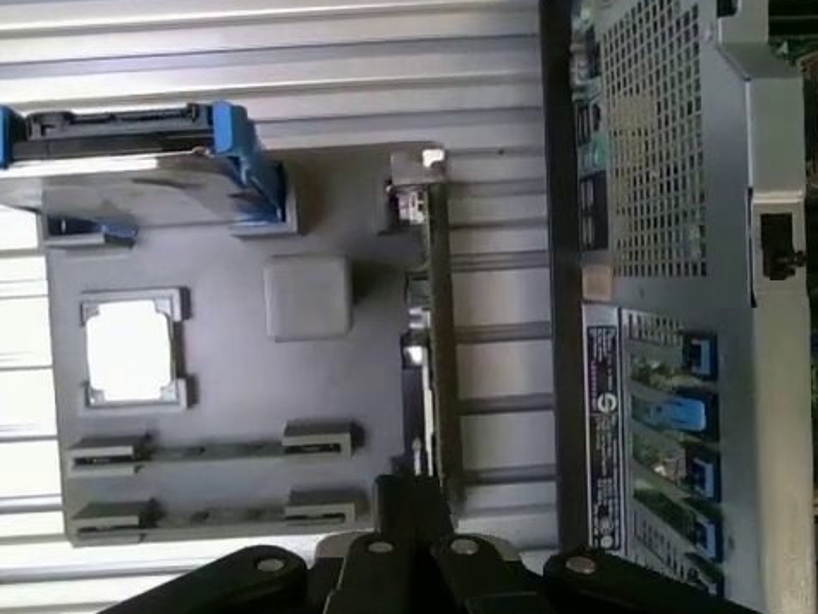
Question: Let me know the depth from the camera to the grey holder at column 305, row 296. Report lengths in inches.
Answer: 8.8in

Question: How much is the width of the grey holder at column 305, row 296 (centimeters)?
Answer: 2.9cm

